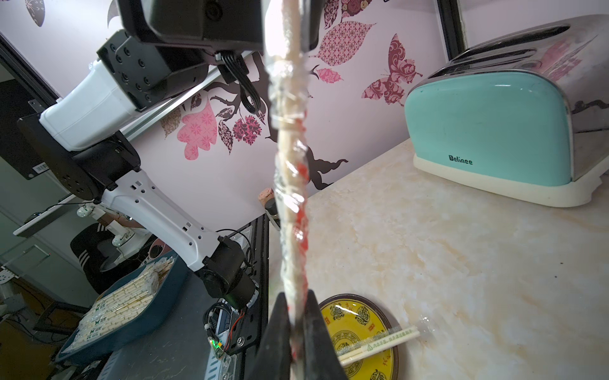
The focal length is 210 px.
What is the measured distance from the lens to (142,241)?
113.4 centimetres

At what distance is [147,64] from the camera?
18.4 centimetres

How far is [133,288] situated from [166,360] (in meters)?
0.251

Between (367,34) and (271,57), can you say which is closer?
(271,57)

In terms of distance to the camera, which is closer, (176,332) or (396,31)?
(176,332)

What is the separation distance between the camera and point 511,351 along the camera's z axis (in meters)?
0.228

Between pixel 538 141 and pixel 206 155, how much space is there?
715mm

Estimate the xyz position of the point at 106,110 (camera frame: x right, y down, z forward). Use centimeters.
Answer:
(-21.9, -7.7, 24.4)

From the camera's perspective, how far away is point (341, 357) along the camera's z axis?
0.928ft

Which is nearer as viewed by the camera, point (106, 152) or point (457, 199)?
point (106, 152)

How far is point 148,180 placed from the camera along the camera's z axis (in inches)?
14.71

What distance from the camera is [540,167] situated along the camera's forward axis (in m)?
0.286

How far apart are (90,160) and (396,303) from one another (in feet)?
1.615

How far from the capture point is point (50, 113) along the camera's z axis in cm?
27.1

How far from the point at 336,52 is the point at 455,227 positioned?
50.3 cm

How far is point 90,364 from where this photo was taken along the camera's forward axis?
0.573 meters

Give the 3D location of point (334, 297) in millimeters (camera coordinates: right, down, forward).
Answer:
(63, 182, 361)
